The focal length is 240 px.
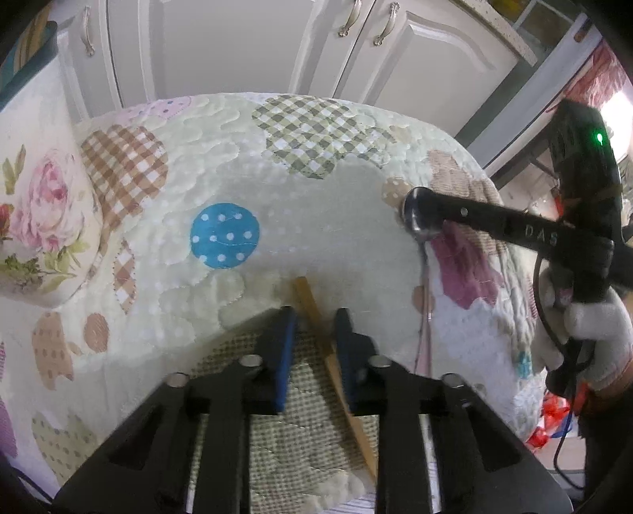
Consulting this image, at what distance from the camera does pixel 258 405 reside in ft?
0.22

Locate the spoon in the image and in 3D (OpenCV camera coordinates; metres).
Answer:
(420, 227), at (0.079, -0.022, 0.166)

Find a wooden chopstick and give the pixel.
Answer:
(336,372)

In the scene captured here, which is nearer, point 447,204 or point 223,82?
point 447,204

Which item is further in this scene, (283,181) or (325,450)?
(283,181)

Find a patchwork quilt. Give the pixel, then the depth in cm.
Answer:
(245,170), 15.4 cm

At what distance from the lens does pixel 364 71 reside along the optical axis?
38.4 centimetres

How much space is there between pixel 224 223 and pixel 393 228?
11.4 cm

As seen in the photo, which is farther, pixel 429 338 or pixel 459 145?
pixel 459 145

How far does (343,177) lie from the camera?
6.81 inches

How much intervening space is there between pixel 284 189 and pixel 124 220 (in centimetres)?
10.8

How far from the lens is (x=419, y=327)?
0.469 ft

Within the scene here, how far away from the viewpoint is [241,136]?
0.16 metres

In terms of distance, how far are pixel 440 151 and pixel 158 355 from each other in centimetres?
31.1

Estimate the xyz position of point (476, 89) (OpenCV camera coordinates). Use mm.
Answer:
(440, -455, 422)

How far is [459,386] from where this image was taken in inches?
2.41

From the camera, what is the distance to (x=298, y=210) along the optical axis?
152mm

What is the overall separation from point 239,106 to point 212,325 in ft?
0.59

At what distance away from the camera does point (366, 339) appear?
3.72 inches

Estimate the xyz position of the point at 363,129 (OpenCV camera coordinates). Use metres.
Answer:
(0.048, -0.122, 0.205)
